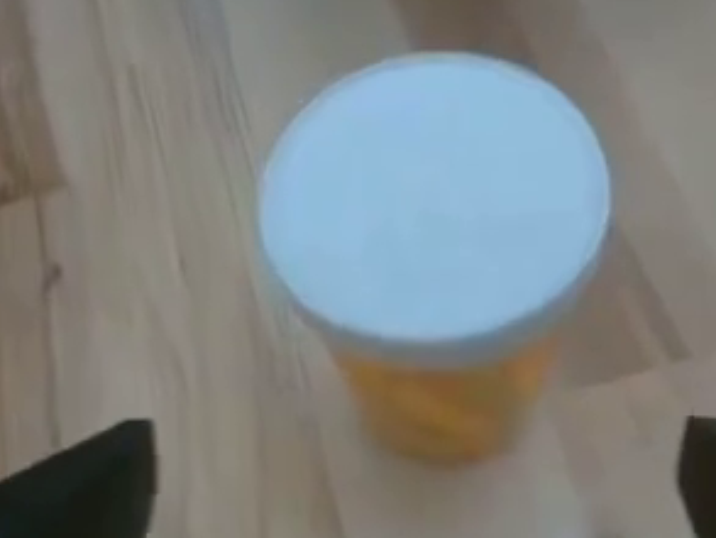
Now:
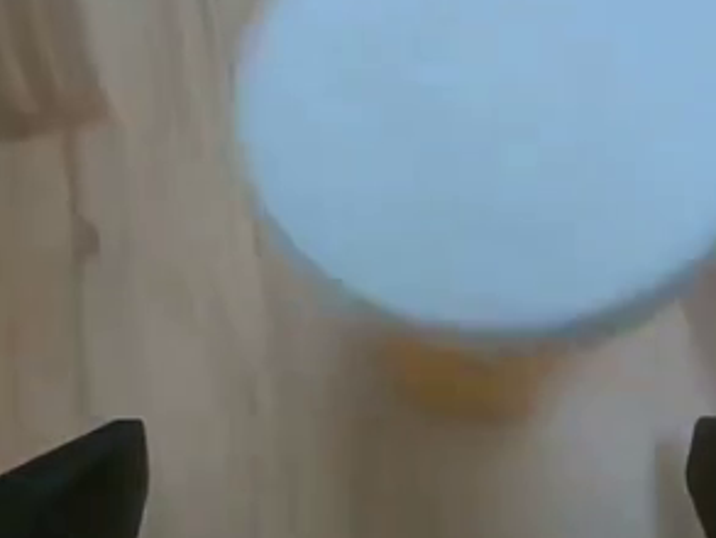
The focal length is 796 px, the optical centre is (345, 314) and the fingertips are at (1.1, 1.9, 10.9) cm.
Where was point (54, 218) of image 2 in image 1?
[29, 263]
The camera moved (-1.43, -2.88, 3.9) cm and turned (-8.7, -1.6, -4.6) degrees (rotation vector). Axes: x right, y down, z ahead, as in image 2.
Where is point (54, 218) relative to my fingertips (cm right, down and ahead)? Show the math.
In image 1: (29, 263)
Lens distortion: small
With the camera's turn undone = (29, 263) rotated by (8.7, 1.6, 4.6) degrees = (57, 116)
Disparity in y = 116 − 218 = -102 px
Pixels from centre = 116 − 314 = -198 px
Depth = (focal length × move down − pixels from centre × move ahead) / disparity = (796 × (-2.88) − (-198) × 3.9) / (-102) = (-2292.48 − (-772.2)) / (-102) = -1520.28 / (-102) = 14.9 cm
Right of the camera = (x − centre x) × depth / focal length = (54 − 345) × 14.9 / 796 = -5.4 cm
Down from the camera = (y − centre y) × depth / focal length = (218 − 314) × 14.9 / 796 = -1.8 cm
Offset = (right, down, depth) − fingertips = (-5.4, -1.8, 14.9) − (1.1, 1.9, 10.9) = (-6.5, -3.7, 4.0) cm
Between the fingers? no
